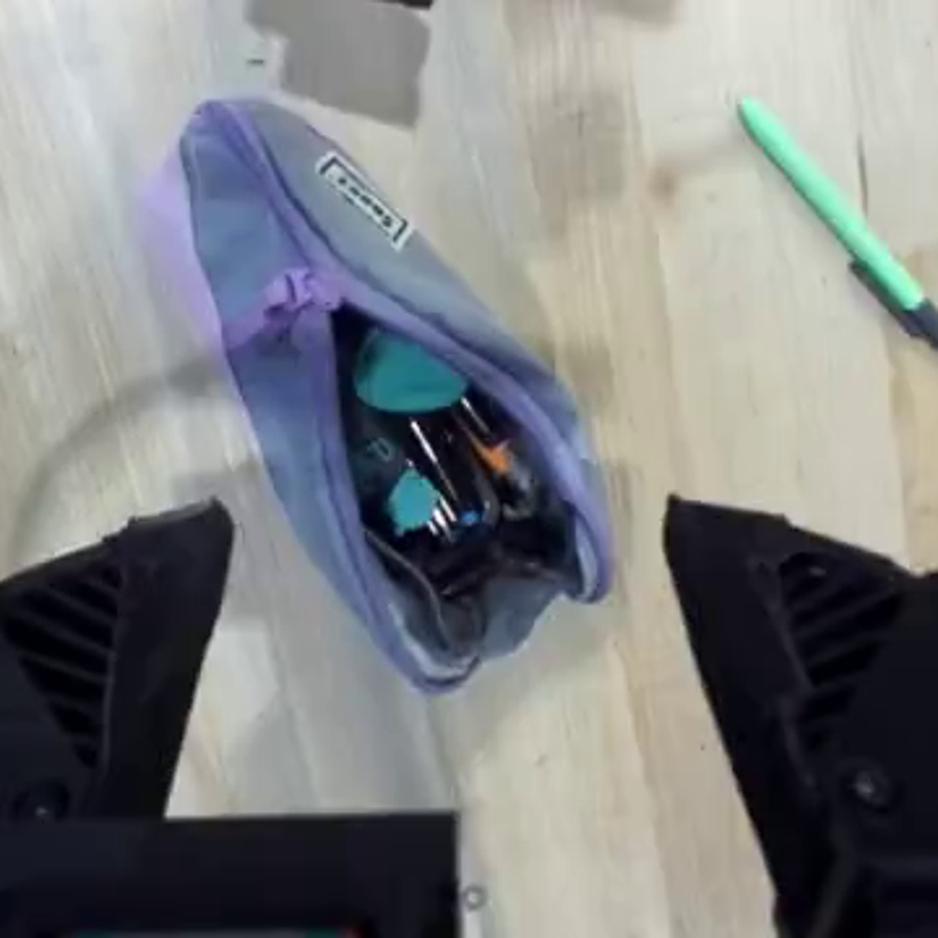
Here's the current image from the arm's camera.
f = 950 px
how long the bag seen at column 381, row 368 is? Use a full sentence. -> A ruler laid along the bag seen at column 381, row 368 would read about 21.2cm.
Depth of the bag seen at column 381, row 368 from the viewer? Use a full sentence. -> The bag seen at column 381, row 368 sits 34.2cm from the camera.
